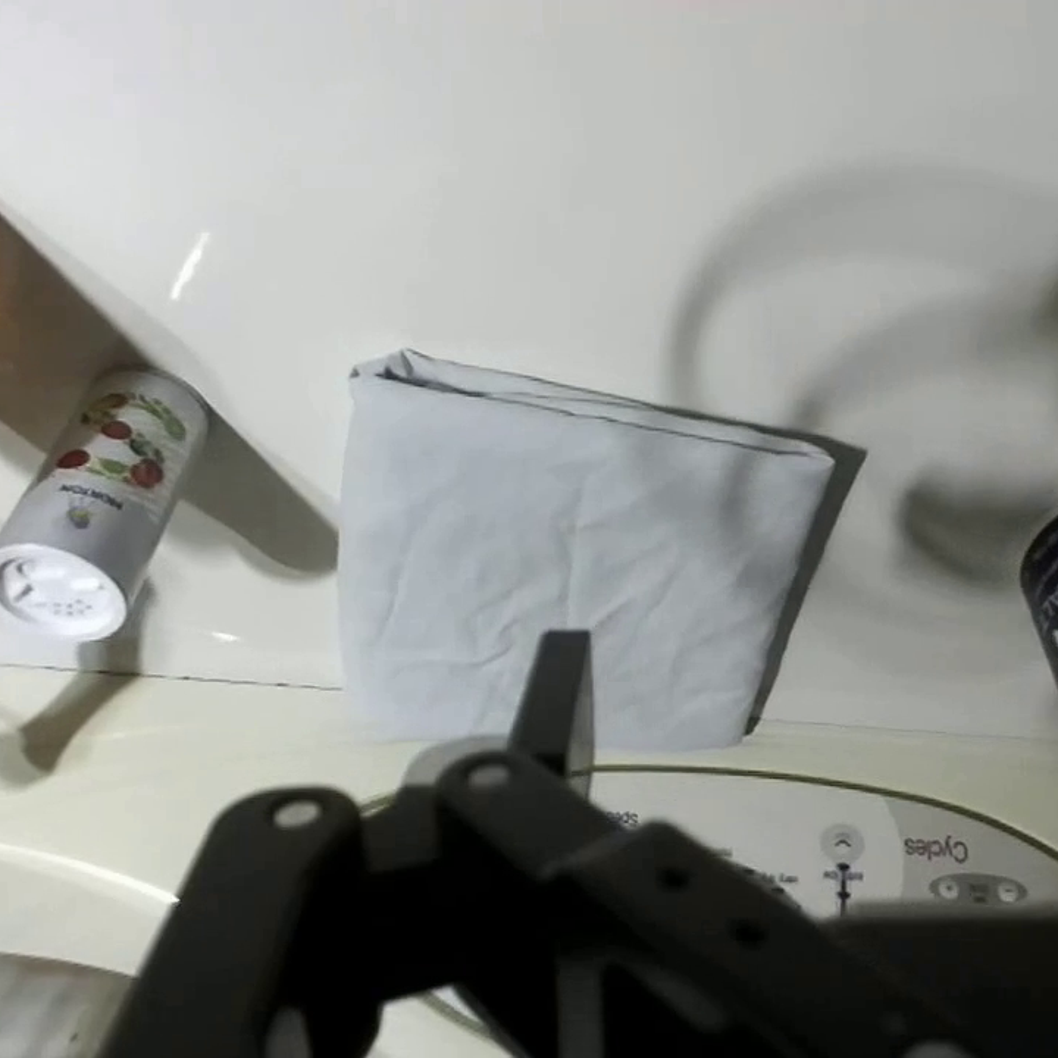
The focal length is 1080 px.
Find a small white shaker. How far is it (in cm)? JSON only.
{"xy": [97, 501], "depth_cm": 32.2}
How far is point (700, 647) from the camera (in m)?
0.440
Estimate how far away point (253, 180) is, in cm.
32.3
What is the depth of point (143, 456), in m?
0.344
